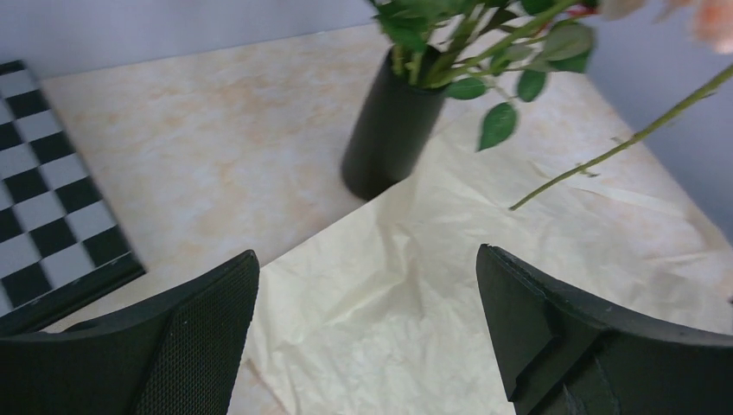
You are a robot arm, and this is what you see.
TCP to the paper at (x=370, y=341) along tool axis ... 8 cm
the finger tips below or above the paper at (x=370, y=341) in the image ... above
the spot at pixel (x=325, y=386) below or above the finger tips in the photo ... below
